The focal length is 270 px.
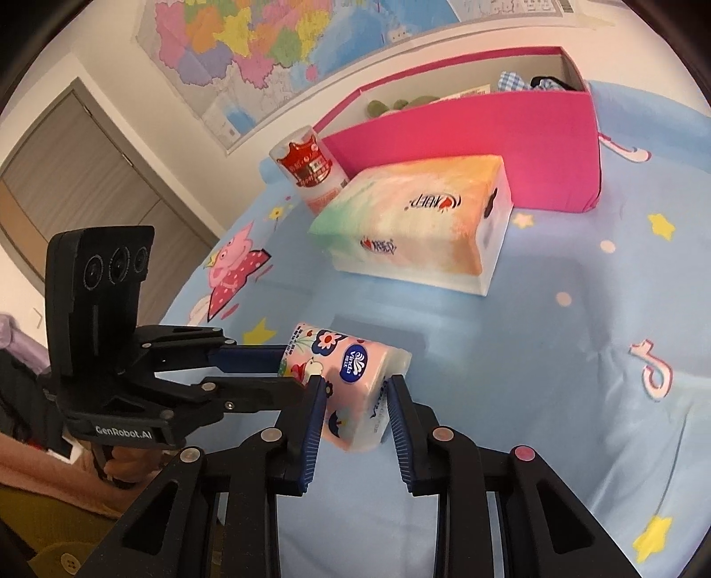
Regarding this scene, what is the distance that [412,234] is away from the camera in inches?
5.46

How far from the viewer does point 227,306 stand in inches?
12.65

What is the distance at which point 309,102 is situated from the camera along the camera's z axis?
402mm

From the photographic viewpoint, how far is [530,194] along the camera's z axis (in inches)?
6.13

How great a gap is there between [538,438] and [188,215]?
5.348 ft

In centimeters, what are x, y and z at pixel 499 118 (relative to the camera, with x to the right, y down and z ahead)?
(8.6, -11.8, 11.9)

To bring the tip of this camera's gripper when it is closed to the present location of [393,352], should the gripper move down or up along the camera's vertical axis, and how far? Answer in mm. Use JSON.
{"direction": "up", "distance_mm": 19}

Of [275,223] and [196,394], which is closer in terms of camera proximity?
[196,394]

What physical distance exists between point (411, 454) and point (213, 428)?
206 millimetres

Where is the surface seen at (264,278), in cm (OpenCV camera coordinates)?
(-11.0, -4.1, 30.7)

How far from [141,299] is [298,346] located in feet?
4.938

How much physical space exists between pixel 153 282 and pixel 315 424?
1.551 metres

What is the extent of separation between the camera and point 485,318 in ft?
0.470

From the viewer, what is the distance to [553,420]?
0.094 m

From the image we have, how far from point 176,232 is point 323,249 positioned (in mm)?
1438

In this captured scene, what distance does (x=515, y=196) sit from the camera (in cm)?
16.6

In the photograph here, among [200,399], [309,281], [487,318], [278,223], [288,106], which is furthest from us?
[288,106]

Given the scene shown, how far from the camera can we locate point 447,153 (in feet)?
0.545

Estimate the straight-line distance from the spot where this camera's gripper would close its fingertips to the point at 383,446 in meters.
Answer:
0.035

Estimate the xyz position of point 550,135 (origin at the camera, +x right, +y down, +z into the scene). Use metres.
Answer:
(0.115, -0.106, 0.107)

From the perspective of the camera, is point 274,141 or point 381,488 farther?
point 274,141

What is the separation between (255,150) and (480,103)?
700 millimetres

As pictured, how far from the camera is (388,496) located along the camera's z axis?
4.49 inches

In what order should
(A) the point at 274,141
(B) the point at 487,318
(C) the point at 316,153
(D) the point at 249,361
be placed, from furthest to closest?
(A) the point at 274,141 > (C) the point at 316,153 > (D) the point at 249,361 > (B) the point at 487,318

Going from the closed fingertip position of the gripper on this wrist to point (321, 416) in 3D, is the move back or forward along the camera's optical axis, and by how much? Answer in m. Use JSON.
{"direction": "back", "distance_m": 0.028}

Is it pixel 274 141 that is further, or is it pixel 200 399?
pixel 274 141

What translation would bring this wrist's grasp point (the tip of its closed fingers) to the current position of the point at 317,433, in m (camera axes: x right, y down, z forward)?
(-0.016, 0.006, -0.038)
